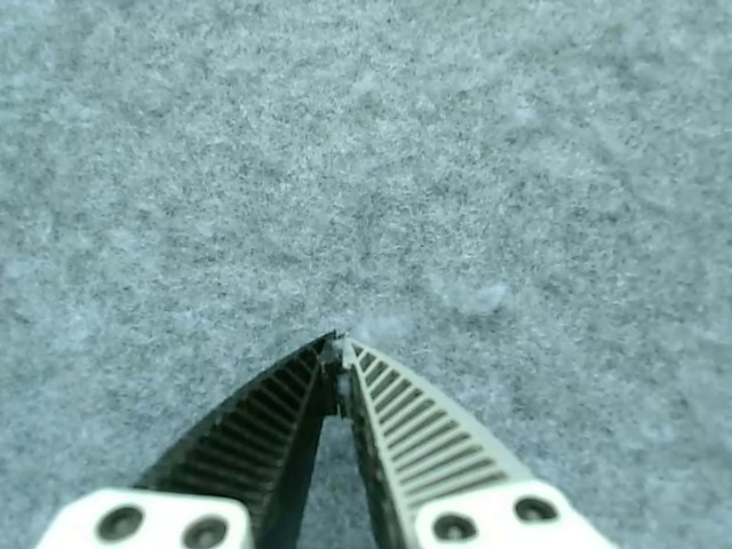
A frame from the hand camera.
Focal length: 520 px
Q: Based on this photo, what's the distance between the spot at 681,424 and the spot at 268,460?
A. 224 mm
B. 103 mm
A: B
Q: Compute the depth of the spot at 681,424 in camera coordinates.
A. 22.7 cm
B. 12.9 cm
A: B
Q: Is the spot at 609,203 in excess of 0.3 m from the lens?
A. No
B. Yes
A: A
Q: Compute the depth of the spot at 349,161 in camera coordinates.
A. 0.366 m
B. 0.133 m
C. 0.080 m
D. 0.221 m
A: B
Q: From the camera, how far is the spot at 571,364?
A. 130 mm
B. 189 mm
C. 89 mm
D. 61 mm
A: A
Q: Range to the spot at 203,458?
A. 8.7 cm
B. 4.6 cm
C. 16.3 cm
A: A
